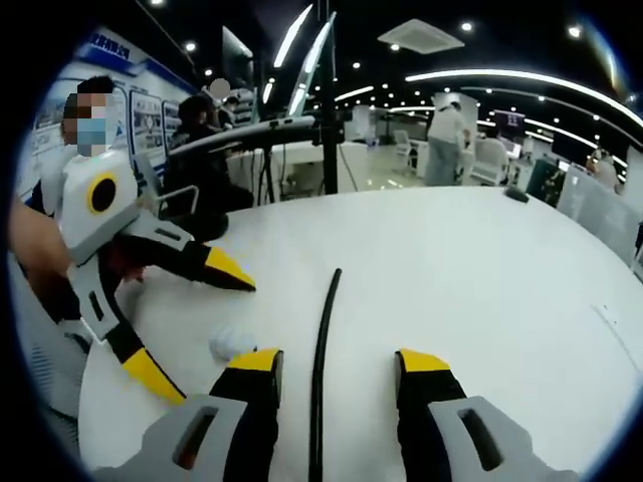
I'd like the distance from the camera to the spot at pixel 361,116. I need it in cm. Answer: 460.9 cm
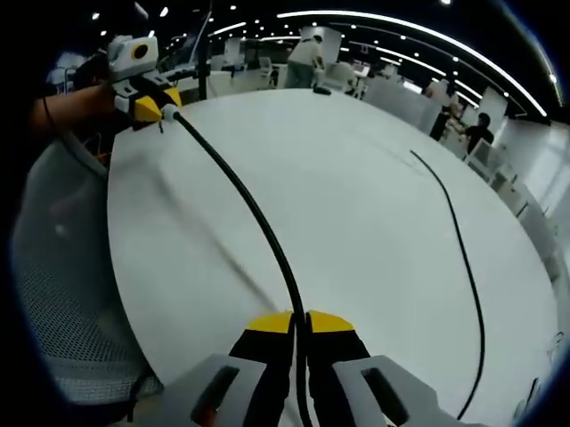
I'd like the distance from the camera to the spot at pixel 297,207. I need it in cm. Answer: 22.8 cm
